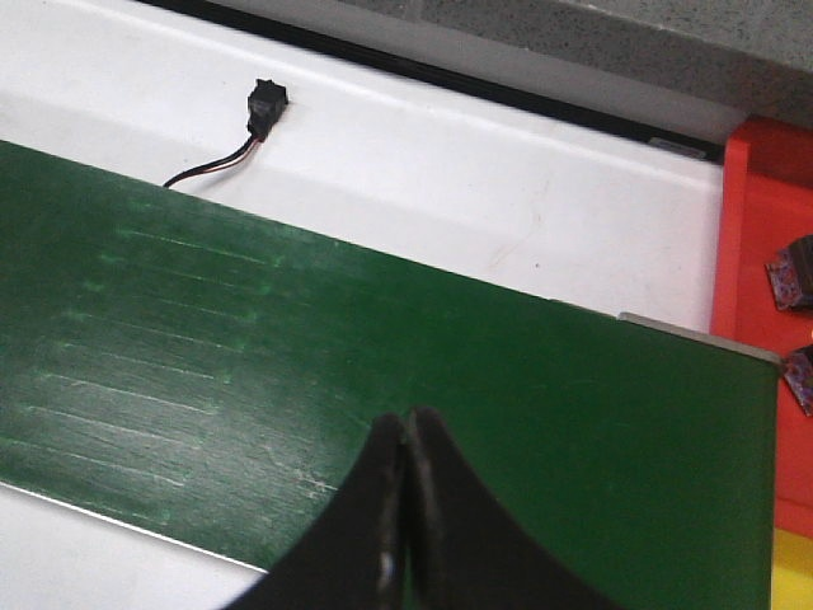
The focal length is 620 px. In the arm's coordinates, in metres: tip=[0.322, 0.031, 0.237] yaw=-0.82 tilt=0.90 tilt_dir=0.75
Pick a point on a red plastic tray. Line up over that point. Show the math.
Red plastic tray: pixel (769, 153)
Spot straight below the gripper: (415, 567)
Gap right in the image ~ 0.232 m
Gap up in the image ~ 0.240 m
Image right, in the arm's axes = (cos(yaw), sin(yaw)) = (cos(-0.82), sin(-0.82)) = (0.682, -0.731)
Image up, in the arm's axes = (-sin(yaw), cos(yaw)) = (0.731, 0.682)
Move = gap right * image right + gap up * image up = 0.232 * (0.682, -0.731) + 0.240 * (0.731, 0.682) = (0.334, -0.006) m
Target = tip + move = (0.322, 0.031) + (0.334, -0.006) = (0.656, 0.025) m
Distance to move = sqrt(0.334**2 + (-0.006)**2) = 0.334 m
Lined up already (within 0.02 m)? 0.334 >= 0.02, so no
